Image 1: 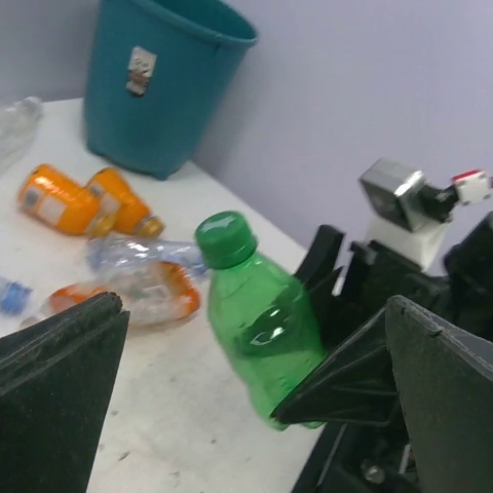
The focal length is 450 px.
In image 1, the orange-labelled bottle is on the left.
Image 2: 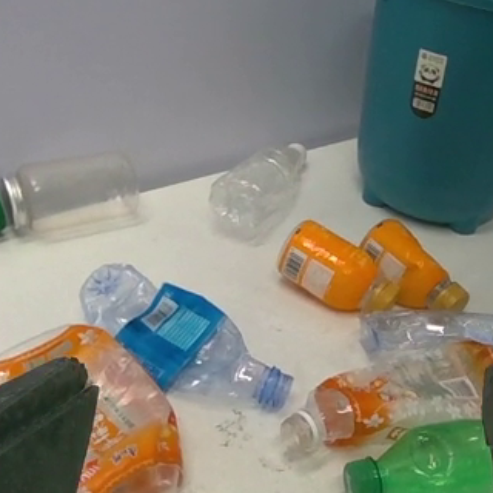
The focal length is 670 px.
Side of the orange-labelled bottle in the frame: right.
